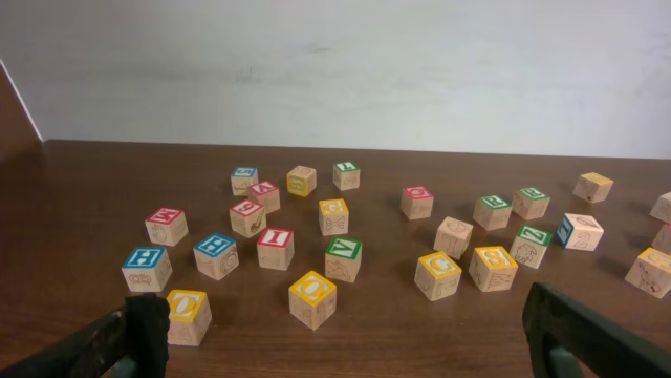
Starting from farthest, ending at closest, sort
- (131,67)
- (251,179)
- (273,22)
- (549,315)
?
(131,67) > (273,22) > (251,179) > (549,315)

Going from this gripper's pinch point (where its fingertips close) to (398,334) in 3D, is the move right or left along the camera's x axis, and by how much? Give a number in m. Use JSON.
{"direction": "right", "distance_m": 0.055}

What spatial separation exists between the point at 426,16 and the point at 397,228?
0.338 meters

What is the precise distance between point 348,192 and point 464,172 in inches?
8.09

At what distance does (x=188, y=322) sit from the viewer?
25.9cm

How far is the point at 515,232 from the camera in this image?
1.379 ft

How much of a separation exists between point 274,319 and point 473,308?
184 mm

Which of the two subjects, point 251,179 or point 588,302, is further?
point 251,179

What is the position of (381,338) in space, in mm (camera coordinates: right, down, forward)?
(38, 125, 286)

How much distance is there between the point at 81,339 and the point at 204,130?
2.009 ft

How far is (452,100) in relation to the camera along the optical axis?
0.588 metres

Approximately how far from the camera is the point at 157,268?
0.315m

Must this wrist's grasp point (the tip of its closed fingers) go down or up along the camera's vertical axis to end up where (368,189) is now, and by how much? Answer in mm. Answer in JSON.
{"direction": "up", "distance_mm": 34}

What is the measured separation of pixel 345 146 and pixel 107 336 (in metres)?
0.581

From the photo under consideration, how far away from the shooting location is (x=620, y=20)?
1.702ft

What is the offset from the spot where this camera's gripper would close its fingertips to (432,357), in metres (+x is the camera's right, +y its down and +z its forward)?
(0.079, 0.101, 0.176)

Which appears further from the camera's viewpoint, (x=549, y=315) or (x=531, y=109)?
(x=531, y=109)

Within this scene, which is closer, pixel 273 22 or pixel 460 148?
pixel 273 22

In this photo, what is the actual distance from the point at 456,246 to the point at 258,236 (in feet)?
0.740

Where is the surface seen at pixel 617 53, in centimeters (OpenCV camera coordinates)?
(45.3, -21.9, 54.2)

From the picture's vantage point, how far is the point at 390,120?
610mm

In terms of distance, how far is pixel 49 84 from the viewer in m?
0.600

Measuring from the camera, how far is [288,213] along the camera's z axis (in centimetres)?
44.9

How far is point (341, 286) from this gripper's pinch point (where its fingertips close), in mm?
250

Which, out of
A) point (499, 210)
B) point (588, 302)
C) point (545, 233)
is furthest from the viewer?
point (499, 210)

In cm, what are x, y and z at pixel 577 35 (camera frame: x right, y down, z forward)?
(38.1, -24.3, 53.0)

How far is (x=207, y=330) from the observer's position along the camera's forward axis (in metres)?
0.290
